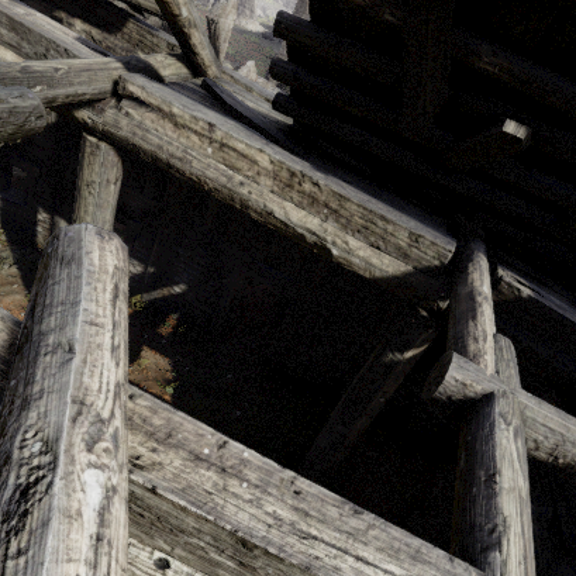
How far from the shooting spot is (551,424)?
3.09 meters

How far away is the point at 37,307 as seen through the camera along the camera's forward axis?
1970 mm

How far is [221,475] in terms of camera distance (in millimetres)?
1914

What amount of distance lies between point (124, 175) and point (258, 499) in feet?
28.1

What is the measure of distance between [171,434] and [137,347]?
26.0 feet

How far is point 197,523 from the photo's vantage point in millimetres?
1775

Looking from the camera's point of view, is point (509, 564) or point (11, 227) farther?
point (11, 227)

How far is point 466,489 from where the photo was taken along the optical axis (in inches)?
98.0

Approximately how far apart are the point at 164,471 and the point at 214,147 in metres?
4.33

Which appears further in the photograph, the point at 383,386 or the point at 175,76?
the point at 175,76

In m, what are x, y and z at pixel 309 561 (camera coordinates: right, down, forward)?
(0.09, 1.11, 1.75)

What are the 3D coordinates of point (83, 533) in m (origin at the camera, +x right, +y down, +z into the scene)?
(-0.56, 0.68, 1.21)

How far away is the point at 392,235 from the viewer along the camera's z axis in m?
5.17

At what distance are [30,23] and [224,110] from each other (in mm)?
2405

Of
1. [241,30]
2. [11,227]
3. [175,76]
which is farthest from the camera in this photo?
[241,30]

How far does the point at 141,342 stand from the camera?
9593 millimetres

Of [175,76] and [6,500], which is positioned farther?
[175,76]

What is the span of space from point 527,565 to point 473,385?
1283 mm

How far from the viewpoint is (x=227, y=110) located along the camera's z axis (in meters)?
5.80

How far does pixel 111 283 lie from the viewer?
84.2 inches

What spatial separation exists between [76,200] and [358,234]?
4006 millimetres

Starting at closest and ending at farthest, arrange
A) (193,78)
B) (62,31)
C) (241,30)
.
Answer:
(62,31) → (193,78) → (241,30)

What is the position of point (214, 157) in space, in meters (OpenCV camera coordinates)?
(-0.85, -1.52, 5.48)
